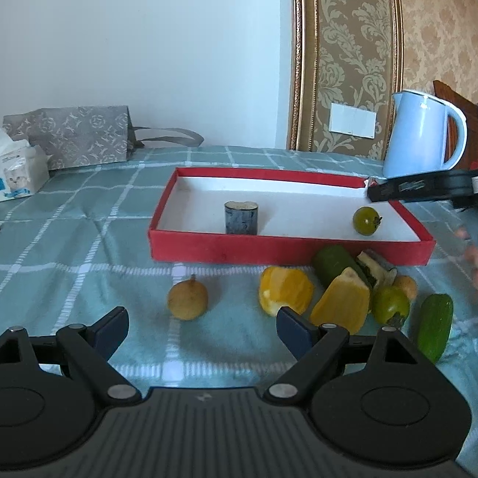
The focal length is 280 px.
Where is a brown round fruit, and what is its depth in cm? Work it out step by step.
Pixel: (188, 299)
Edges: (169, 310), (207, 289)
Apparent size = sqrt((207 - 169)^2 + (310 - 289)^2) = 43 px
Actual size: about 3.1 cm
Distance = focal length * actual size / apparent size = 280 * 3.1 / 43 = 20.2 cm
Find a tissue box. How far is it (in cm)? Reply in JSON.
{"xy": [7, 173], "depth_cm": 36.6}
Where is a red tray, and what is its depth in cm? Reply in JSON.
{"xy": [279, 250], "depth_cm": 24.0}
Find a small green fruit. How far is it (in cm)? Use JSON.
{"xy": [389, 305], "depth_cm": 17.3}
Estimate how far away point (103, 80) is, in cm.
67.6
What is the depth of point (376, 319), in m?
0.18
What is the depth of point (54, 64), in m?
0.62
